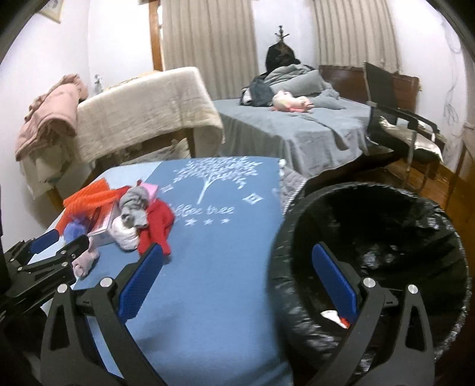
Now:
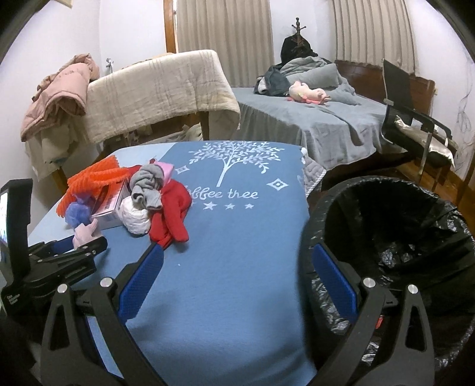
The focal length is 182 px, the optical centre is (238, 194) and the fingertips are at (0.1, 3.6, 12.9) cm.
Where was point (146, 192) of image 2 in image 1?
[134, 212]
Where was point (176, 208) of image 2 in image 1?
[160, 226]
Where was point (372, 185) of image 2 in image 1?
[347, 192]
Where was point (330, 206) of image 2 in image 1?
[300, 216]
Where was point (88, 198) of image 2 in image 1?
[83, 218]
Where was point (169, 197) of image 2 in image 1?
[154, 216]
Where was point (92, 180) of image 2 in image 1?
[86, 204]
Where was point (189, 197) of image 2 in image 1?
[172, 215]
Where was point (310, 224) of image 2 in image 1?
[279, 235]
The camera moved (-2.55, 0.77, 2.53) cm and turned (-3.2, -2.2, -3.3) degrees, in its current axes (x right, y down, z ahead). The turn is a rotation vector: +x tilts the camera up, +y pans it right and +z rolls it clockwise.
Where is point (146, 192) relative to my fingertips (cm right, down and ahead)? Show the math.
Match in image 1: (134, 212)
Lens distortion: too large to triangulate
Depth by eye ≈ 21.4 cm
Right of the camera ≈ -11.8 cm
Down from the camera ≈ -0.3 cm
From the fingertips = (right, down, depth) − fingertips = (-11.8, -0.3, 21.4) − (0.1, 3.6, 12.9) = (-11.9, -3.9, 8.5) cm
Between the fingers? no
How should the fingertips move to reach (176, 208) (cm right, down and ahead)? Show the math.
Match in image 1: (160, 226)
Lens distortion: small
Corrected for the turn = (160, 226) rotated by (3.2, 2.2, 3.3) degrees = (167, 211)
Shift in x = 167 − 176 = -9 px, too small to triangulate
Depth by eye ≈ 21.6 cm
Right of the camera ≈ -7.7 cm
Down from the camera ≈ 1.7 cm
From the fingertips = (right, down, depth) − fingertips = (-7.7, 1.7, 21.6) − (0.1, 3.6, 12.9) = (-7.8, -1.9, 8.7) cm
Between the fingers? no
